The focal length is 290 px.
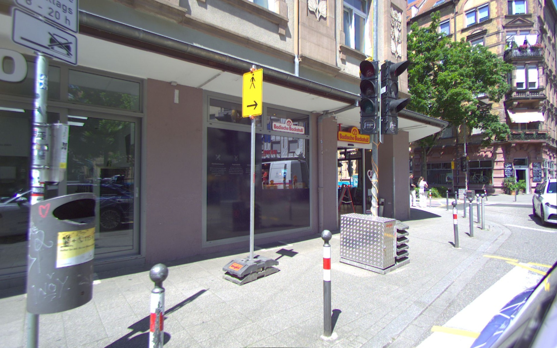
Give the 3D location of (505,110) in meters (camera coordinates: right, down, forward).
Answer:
(20.17, -5.05, 25.18)

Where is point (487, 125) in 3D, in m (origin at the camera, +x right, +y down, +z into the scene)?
(16.93, -3.44, 22.91)

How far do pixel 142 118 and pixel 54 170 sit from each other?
6787 millimetres

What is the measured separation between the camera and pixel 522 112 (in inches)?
961

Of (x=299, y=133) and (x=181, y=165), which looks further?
(x=299, y=133)

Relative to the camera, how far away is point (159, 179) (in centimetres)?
481

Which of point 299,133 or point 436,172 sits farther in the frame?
point 436,172

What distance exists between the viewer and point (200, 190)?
207 inches

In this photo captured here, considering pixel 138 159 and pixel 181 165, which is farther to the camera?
pixel 181 165

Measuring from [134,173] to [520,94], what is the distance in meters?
30.8

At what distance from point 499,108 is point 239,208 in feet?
95.6

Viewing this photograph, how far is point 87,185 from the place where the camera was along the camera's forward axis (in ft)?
15.9

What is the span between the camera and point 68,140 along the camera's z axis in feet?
31.3

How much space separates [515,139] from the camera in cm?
2426

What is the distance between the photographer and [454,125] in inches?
1120

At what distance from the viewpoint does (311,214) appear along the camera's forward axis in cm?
697

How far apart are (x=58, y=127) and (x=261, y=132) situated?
7147mm

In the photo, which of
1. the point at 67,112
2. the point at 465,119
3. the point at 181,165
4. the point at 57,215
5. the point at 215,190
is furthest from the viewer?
the point at 465,119

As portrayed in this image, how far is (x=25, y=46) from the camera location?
6.41 feet

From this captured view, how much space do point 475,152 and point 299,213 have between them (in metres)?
27.3

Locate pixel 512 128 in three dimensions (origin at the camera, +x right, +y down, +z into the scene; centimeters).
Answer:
(1799, -305, 2180)

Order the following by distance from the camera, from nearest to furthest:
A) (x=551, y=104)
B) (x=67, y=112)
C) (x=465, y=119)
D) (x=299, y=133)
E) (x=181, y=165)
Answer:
(x=67, y=112), (x=181, y=165), (x=299, y=133), (x=465, y=119), (x=551, y=104)

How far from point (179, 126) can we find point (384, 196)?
703 cm
